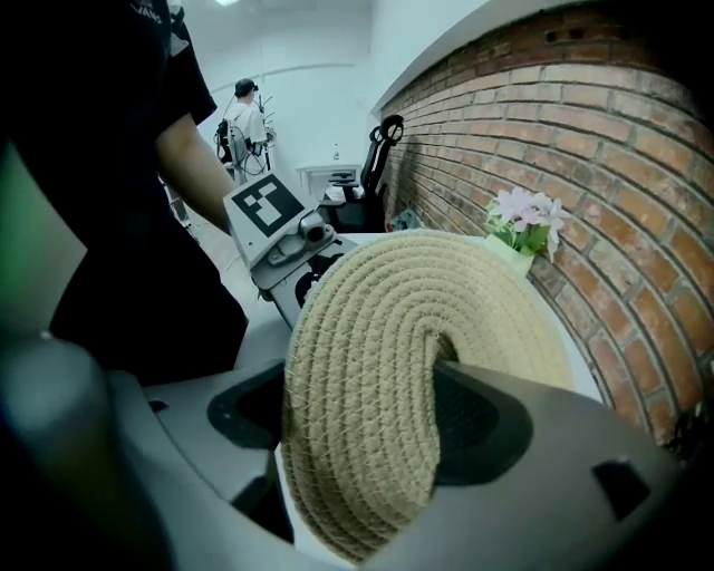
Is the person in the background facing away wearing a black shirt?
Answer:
No, the person in the background is wearing a white shirt.
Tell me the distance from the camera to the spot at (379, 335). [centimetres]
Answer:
8.4 cm, roughly.
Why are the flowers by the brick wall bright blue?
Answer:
The flowers by the brick wall aren't blue; they are pale pink.
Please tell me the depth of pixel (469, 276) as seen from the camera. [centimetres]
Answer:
Its depth is about 9.5 cm.
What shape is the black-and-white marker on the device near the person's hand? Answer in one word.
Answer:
Square
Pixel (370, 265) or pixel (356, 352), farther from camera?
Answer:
Pixel (370, 265) sits farther back.
